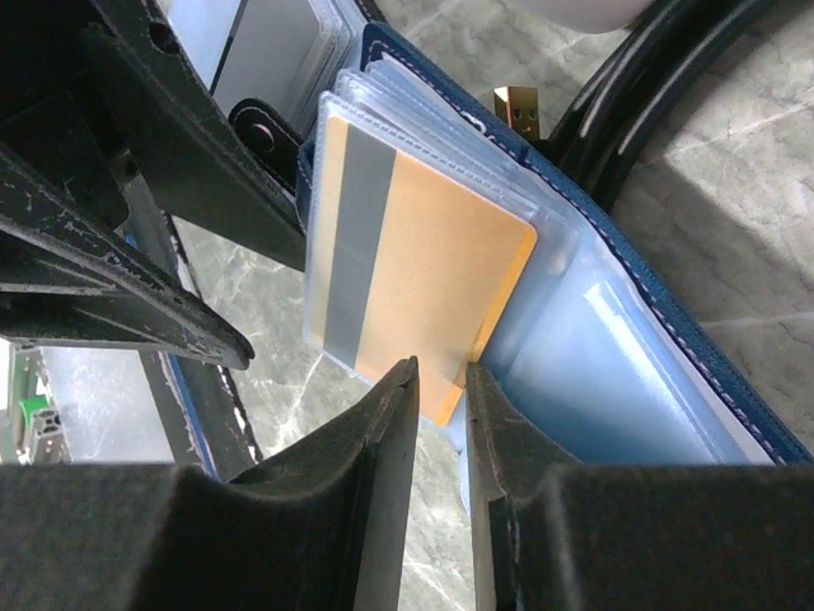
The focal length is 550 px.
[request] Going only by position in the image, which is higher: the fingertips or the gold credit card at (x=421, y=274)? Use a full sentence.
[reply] The gold credit card at (x=421, y=274) is higher in the image.
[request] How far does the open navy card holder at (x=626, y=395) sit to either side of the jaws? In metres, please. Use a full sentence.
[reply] With respect to the gripper tips, the lateral displacement of the open navy card holder at (x=626, y=395) is 0.037 metres right.
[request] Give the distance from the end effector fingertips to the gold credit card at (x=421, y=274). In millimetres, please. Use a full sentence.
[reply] Distance from the claw tips to the gold credit card at (x=421, y=274) is estimated at 29 millimetres.
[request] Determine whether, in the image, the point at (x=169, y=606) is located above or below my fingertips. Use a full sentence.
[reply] In the image, the point at (x=169, y=606) is below the fingertips.
